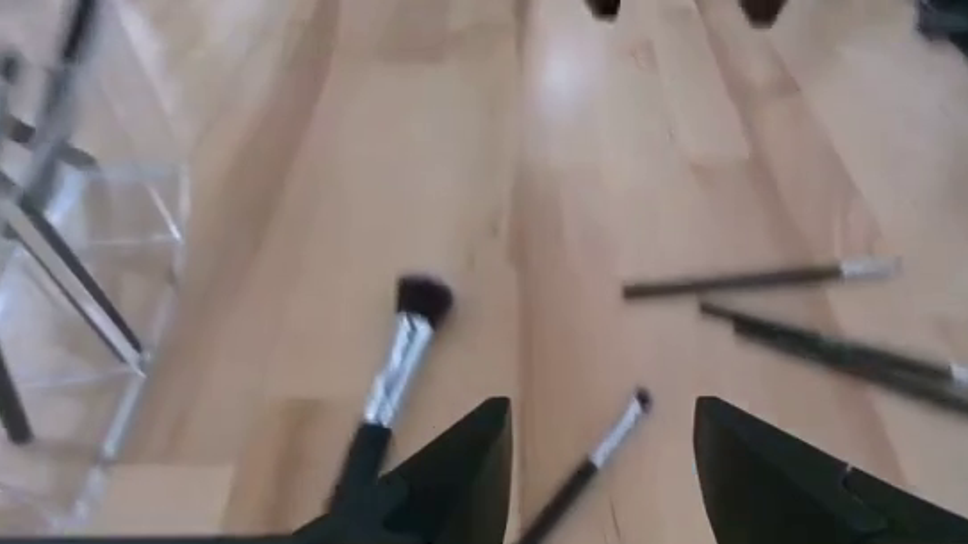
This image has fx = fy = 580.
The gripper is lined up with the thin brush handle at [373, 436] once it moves 6.9 cm to the left and 4.2 cm down.
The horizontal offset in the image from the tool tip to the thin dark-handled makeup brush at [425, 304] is 6.1 cm to the left.
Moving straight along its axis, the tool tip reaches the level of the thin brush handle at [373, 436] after 6.8 cm.
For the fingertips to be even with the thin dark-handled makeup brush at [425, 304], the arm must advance 11.9 cm.
